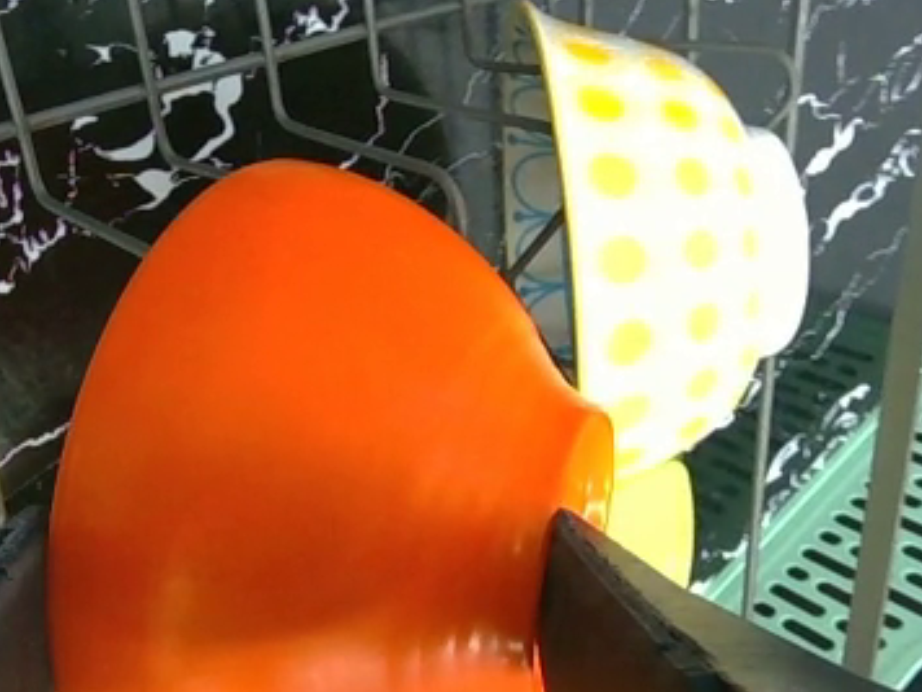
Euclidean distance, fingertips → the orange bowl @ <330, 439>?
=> approx. 20 millimeters
